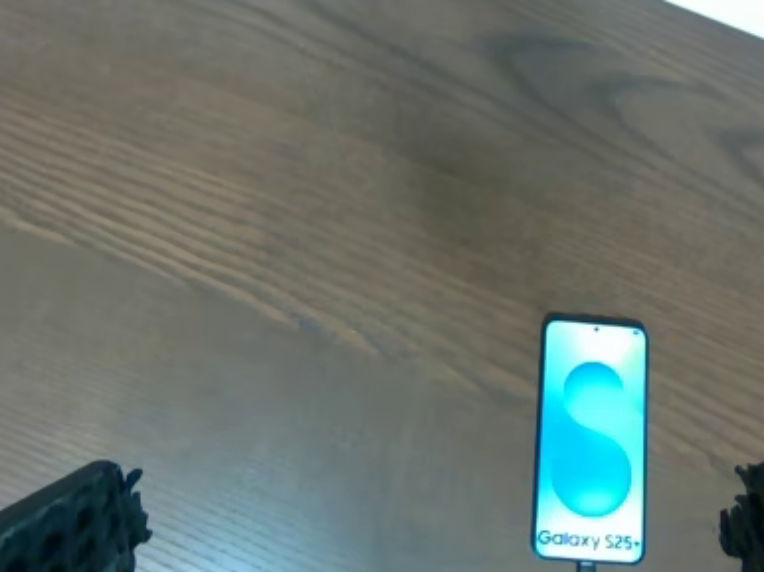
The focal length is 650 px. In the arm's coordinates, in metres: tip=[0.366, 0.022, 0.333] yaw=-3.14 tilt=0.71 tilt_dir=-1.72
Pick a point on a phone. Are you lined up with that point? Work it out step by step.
Phone: pixel (594, 349)
Where the gripper would land, going straight down: (359, 450)
Offset right in the image ≈ 0.159 m
Offset up in the image ≈ 0.070 m
Image right, in the arm's axes = (cos(yaw), sin(yaw)) = (cos(-3.14), sin(-3.14)) = (-1.000, -0.002)
Image up, in the arm's axes = (-sin(yaw), cos(yaw)) = (0.002, -1.000)
Move = offset right · image right + offset up · image up = 0.159 · (-1.000, -0.002) + 0.070 · (0.002, -1.000) = (-0.159, -0.070) m
Goal = tip + move = (0.366, 0.022) + (-0.159, -0.070) = (0.207, -0.048) m
Distance to move = √((-0.159)² + (-0.070)²) = 0.174 m
Lined up (within 0.02 m)? 0.174 ≥ 0.02, so no
